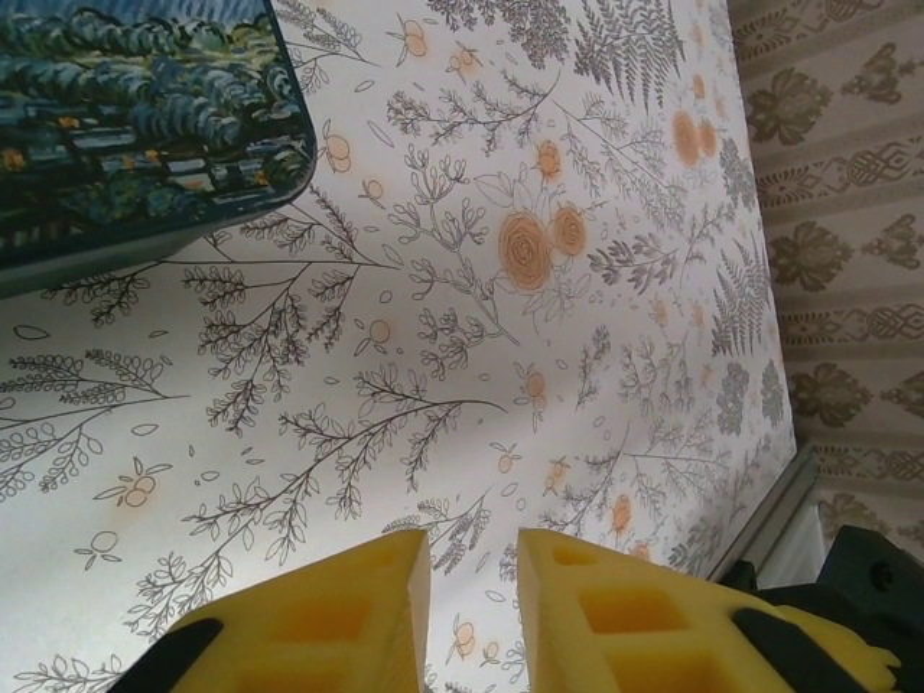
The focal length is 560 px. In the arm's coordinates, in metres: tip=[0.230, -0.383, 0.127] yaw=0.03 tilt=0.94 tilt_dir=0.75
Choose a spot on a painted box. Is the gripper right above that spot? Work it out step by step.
Painted box: at (155, 123)
Going straight down, the gripper lands at: (220, 491)
Offset right in the picture: about -0.043 m
Offset up in the picture: about 0.072 m
Picture right, in the arm's axes = (cos(yaw), sin(yaw)) = (cos(0.03), sin(0.03)) = (1.000, 0.030)
Picture up, in the arm's axes = (-sin(yaw), cos(yaw)) = (-0.030, 1.000)
Move = offset right * picture right + offset up * picture up = -0.043 * (1.000, 0.030) + 0.072 * (-0.030, 1.000) = (-0.045, 0.071) m
New position = tip + move = (0.230, -0.383) + (-0.045, 0.071) = (0.185, -0.312) m
Distance to move = sqrt((-0.045)^2 + 0.071^2) = 0.084 m
Lined up (within 0.02 m)? 0.084 >= 0.02, so no
